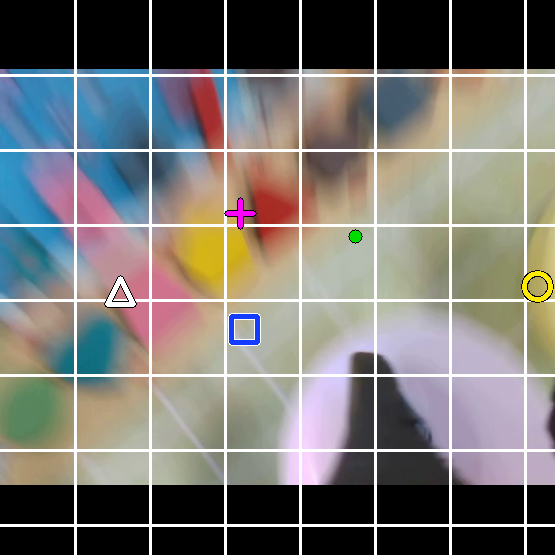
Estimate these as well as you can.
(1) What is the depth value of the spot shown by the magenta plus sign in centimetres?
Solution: 26.8
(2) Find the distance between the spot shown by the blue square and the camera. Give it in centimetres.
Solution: 26.7
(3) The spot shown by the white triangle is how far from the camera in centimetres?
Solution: 25.6
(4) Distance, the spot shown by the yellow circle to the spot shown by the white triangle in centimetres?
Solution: 20.3
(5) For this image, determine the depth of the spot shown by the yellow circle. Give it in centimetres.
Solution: 26.0
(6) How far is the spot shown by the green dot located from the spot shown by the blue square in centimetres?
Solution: 7.4
